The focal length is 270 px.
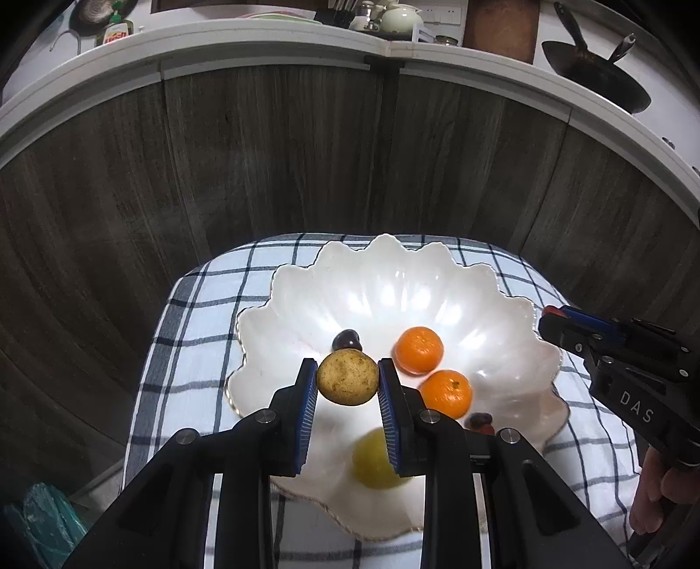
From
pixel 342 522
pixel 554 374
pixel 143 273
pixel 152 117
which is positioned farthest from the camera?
pixel 143 273

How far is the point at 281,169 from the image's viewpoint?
41.6cm

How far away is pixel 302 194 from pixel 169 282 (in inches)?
11.51

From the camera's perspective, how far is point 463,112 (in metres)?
0.375

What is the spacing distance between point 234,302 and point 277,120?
0.293 metres

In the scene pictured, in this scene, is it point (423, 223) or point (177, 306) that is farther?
point (423, 223)

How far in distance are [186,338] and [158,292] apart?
0.169 m

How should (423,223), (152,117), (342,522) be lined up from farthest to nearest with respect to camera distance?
1. (423,223)
2. (152,117)
3. (342,522)

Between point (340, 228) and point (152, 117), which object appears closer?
point (152, 117)

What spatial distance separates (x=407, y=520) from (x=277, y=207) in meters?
0.484

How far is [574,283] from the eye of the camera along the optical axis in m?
0.384

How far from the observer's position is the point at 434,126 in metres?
0.432

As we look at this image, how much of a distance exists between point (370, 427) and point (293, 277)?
152 millimetres

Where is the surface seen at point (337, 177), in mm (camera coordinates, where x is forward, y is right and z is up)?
(530, -20, 256)

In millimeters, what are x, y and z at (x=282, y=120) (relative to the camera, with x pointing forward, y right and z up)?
(355, -103, 286)

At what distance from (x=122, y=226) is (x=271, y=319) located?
0.857ft

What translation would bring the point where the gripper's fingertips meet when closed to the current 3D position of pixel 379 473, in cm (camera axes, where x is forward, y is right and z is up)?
(1.7, 2.1, -7.9)

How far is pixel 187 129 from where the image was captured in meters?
0.256

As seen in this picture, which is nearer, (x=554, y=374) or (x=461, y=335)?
(x=554, y=374)

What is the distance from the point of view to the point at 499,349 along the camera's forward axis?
248 mm

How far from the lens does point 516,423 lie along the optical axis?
0.185m

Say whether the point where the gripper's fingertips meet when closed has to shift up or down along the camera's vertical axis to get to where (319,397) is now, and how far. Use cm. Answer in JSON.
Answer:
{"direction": "down", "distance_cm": 5.1}

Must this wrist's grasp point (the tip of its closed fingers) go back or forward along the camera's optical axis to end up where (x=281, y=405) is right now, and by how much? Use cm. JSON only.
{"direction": "back", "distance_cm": 4.0}

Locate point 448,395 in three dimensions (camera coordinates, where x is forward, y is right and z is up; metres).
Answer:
(0.195, 0.082, -0.078)

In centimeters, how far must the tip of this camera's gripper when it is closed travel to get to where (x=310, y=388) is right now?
3.1

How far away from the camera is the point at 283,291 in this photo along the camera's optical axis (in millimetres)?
241

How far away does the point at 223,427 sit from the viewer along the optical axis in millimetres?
197
